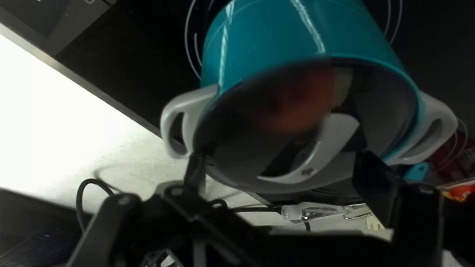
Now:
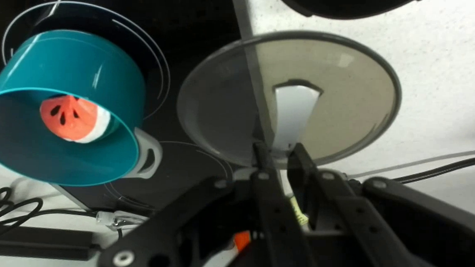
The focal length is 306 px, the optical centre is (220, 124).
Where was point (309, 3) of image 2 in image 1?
out of view
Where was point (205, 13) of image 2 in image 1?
out of view
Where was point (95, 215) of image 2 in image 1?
[280, 209]
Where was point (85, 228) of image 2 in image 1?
[265, 223]
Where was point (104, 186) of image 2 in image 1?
hidden
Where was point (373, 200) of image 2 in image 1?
on the gripper
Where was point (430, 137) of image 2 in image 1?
out of view
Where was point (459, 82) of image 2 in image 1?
out of view
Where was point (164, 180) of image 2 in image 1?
hidden
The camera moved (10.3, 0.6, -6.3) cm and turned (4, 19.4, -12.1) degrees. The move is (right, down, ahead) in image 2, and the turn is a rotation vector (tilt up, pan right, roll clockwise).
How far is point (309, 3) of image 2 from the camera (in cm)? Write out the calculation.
Same point in image 1: out of view, so can't triangulate
Depth by eye ≈ 15.5 cm
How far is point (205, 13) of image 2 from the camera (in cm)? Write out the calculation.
Same point in image 1: out of view, so can't triangulate
Depth by eye ≈ 24.5 cm
